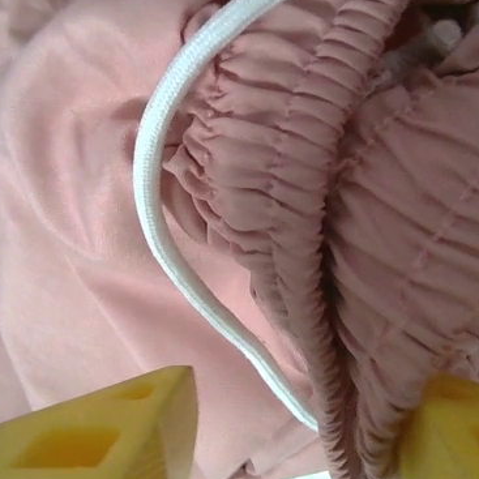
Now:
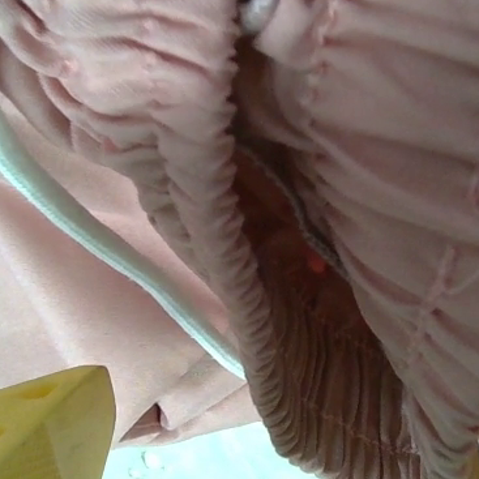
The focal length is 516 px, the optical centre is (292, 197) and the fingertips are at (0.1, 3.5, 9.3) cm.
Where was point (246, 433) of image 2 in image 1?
out of view
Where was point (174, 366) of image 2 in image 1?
[263, 429]
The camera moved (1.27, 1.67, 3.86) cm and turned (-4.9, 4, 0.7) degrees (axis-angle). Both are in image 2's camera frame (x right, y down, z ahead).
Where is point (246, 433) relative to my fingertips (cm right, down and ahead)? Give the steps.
In image 1: out of view, so can't triangulate
Estimated depth: about 15.9 cm
Right of the camera: about -1.5 cm
Down from the camera: about 7.4 cm
From the fingertips = (right, down, depth) - fingertips = (-1.5, 7.4, 15.9) - (0.1, 3.5, 9.3) = (-1.6, 3.9, 6.6) cm
Between the fingers? no
